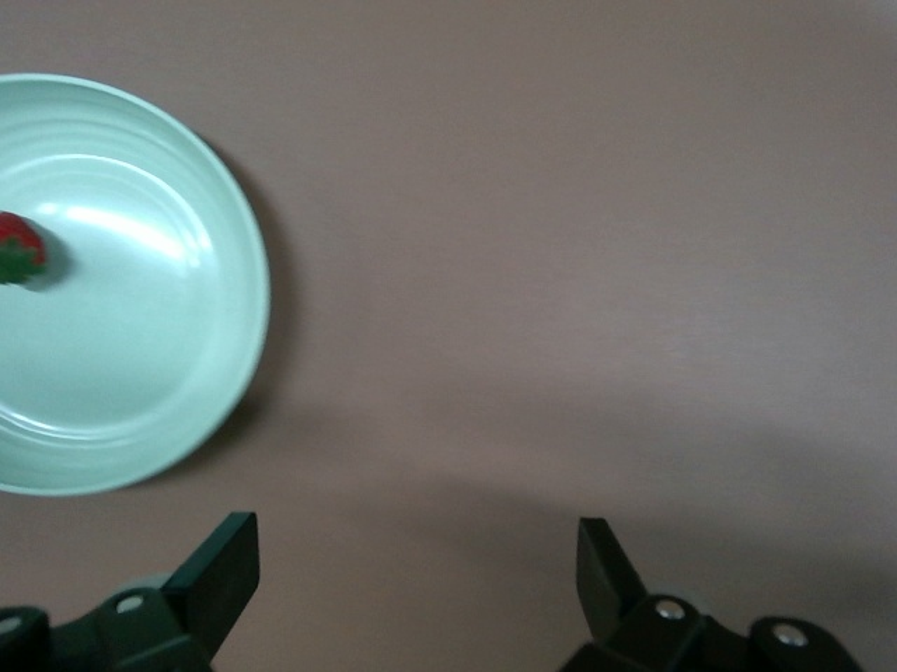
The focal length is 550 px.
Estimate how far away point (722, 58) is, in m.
0.303
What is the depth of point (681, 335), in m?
0.312
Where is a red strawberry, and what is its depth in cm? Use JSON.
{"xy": [23, 255], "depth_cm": 25.2}
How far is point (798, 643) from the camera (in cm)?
9.3
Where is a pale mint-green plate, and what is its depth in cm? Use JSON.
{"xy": [132, 343], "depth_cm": 28.0}
